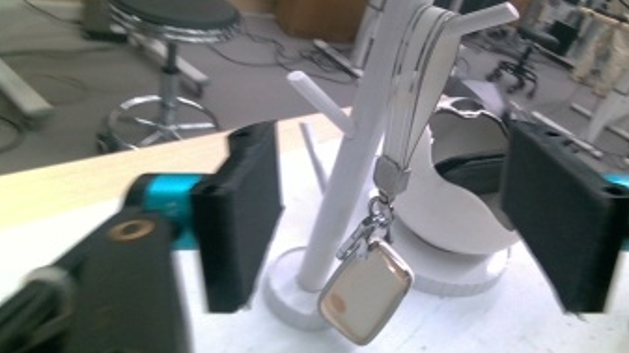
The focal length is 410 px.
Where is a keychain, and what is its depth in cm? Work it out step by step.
Pixel: (368, 284)
Endpoints: (338, 249), (405, 293)
Size in the image = √((405 - 338)² + (293 - 249)²) = 80 px
Real size ≈ 4.2 cm
Distance = focal length · real size / size in the image = 410 · 4.2 / 80 = 21.5 cm
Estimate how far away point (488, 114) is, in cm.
33.4
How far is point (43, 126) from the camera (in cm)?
125.5
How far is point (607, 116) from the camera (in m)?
2.51
